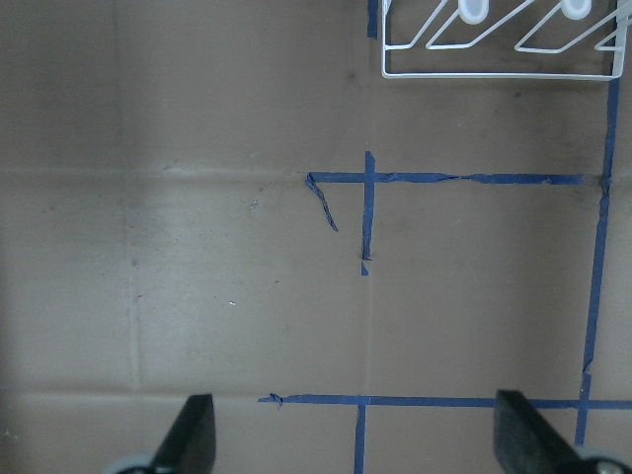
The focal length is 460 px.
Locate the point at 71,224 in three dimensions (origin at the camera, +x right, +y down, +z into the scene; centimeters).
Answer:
(-25.7, -1.3, 47.9)

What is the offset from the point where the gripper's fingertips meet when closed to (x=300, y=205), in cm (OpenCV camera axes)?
(-3.0, -9.0, 31.1)

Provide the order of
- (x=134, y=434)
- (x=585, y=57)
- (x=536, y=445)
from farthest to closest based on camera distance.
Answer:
1. (x=134, y=434)
2. (x=585, y=57)
3. (x=536, y=445)

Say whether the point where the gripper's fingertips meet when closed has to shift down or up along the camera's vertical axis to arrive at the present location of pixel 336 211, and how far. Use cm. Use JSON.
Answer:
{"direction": "up", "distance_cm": 8.4}

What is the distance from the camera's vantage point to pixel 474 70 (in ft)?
1.47

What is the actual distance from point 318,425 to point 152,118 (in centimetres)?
36.9

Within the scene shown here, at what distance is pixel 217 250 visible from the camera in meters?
0.48

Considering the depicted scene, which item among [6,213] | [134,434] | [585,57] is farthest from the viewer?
[134,434]

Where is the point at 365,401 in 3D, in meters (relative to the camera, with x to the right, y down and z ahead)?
(0.052, 0.179, 0.499)

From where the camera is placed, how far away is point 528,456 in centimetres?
12.2

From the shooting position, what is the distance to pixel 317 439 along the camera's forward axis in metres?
0.51

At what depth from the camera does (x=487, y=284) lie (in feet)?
1.57

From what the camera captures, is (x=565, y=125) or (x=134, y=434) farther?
(x=134, y=434)

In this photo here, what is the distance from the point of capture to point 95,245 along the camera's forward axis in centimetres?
48.2

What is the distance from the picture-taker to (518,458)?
12.8cm

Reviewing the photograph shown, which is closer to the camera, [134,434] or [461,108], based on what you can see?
[461,108]

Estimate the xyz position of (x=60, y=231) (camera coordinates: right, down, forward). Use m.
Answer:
(-0.270, -0.006, 0.481)

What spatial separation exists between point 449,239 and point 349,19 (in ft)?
0.79

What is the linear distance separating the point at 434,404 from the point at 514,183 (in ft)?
0.82

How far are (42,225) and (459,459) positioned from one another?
51.4 centimetres

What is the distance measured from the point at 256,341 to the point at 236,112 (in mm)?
239

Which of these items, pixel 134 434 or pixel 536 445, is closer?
pixel 536 445

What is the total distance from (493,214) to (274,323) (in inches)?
9.98

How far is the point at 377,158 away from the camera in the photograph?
1.517 feet

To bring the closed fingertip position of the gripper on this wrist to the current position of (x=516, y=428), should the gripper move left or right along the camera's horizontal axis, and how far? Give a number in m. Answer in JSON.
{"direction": "right", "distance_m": 0.044}

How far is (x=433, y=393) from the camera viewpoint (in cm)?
49.6

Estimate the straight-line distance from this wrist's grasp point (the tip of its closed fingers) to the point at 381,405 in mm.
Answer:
366
